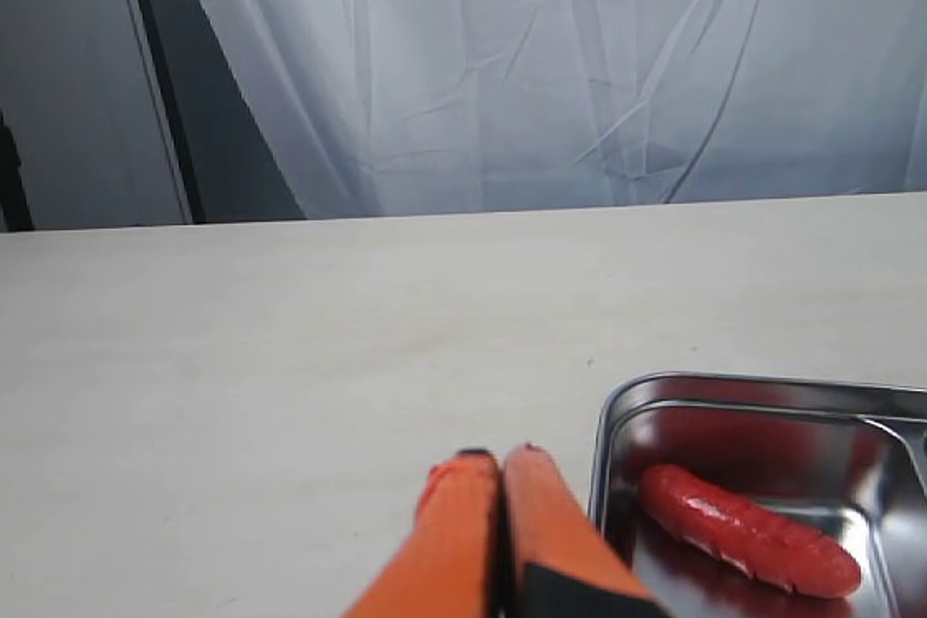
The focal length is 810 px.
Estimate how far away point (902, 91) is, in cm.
74.2
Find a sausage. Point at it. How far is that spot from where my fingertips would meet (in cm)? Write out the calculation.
Where the fingertips would meet: pixel (502, 511), depth ≈ 12.0 cm
Sausage: pixel (778, 550), depth ≈ 33.7 cm
Ahead = object depth - fingertip depth = 33.7 - 12.0 = 21.7 cm
Right of the fingertips ≈ 11.7 cm
Down from the fingertips ≈ 7.3 cm
Distance = √(ahead² + right² + down²) = √(21.7² + 11.7² + 7.3²) = 25.7 cm
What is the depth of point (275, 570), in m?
0.368
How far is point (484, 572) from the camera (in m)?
0.084
